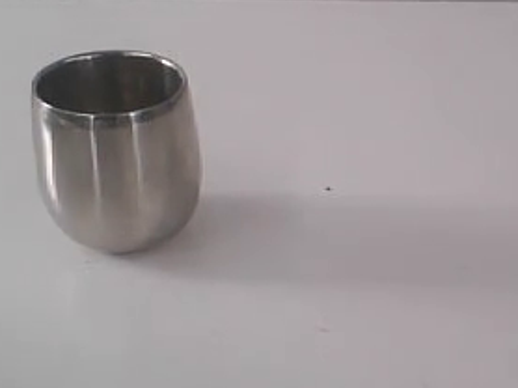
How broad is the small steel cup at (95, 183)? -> 7.1 centimetres
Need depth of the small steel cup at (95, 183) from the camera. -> 40.1 centimetres
